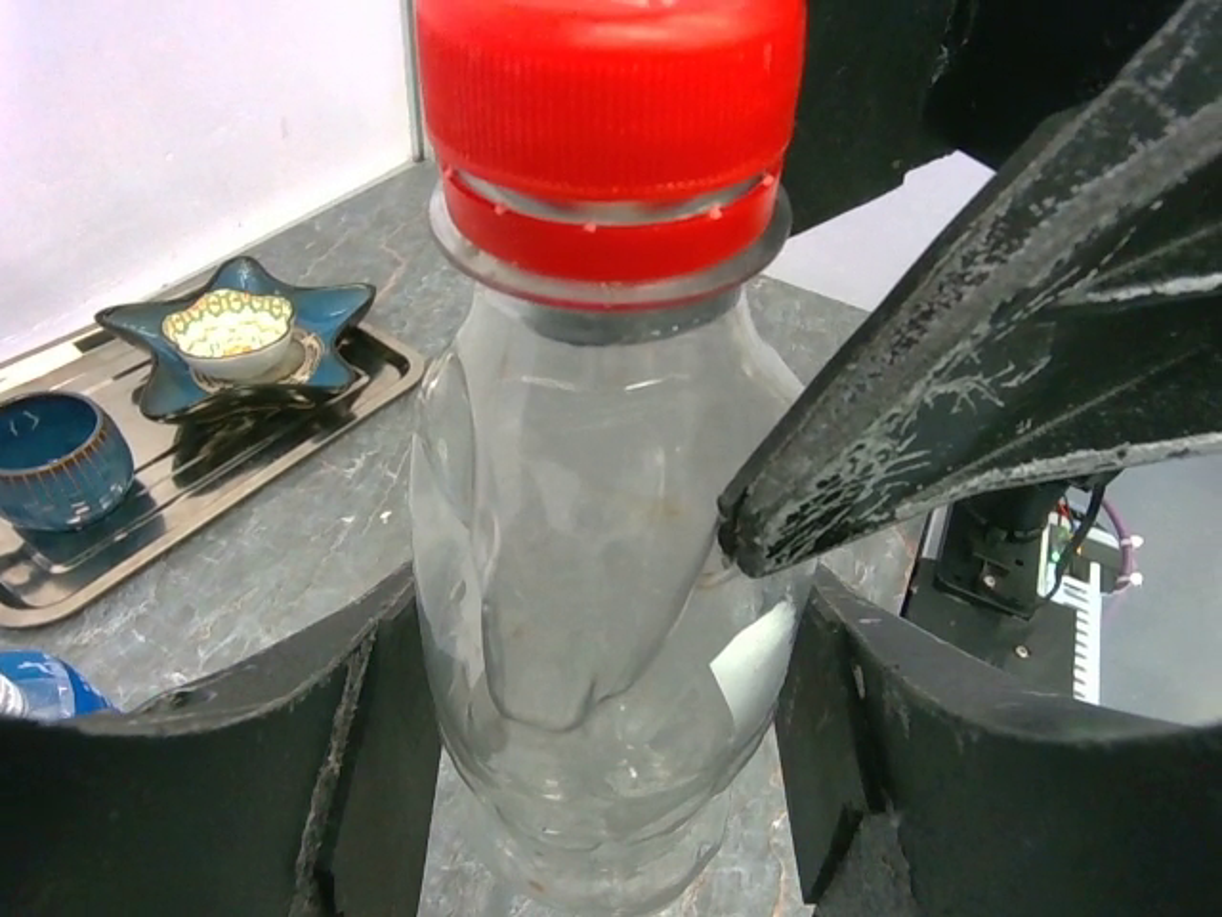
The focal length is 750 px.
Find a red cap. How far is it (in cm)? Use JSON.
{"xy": [558, 100], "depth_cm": 5.3}
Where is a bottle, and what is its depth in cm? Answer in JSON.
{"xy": [604, 658], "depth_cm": 8.6}
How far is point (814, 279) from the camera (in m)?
0.846
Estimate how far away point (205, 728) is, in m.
0.060
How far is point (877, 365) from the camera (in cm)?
6.7
